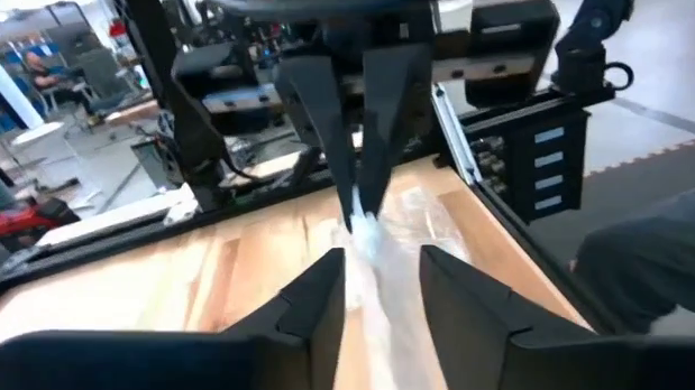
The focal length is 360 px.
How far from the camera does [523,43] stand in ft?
0.550

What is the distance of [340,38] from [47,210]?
280.3cm

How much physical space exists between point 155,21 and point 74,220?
8.270 feet

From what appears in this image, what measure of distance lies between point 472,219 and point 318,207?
0.722ft

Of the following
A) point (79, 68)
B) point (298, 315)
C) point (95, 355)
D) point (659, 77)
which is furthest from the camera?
point (79, 68)

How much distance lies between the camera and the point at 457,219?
0.425 m

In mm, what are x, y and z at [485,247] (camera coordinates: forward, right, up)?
(375, 143, -54)

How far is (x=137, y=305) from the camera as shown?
457mm

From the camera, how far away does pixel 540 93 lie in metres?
0.590

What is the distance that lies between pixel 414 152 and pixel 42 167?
4.575 meters

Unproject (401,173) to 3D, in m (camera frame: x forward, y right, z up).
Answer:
(0.549, 0.081, 0.033)

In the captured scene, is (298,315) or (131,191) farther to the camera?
(131,191)

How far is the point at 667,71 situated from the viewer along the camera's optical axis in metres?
2.151

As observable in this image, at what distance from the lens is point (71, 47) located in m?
3.836

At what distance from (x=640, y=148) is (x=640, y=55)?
1.266 metres

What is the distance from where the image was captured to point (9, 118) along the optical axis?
10.273ft

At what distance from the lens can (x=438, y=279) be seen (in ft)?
0.285

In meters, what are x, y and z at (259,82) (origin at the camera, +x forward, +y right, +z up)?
(0.193, -0.046, 0.060)

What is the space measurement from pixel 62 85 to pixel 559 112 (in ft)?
15.547

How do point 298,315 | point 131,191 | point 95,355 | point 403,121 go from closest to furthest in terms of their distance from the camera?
1. point 95,355
2. point 298,315
3. point 403,121
4. point 131,191

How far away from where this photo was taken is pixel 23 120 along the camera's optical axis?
3.084 metres

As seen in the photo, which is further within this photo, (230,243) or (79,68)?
(79,68)
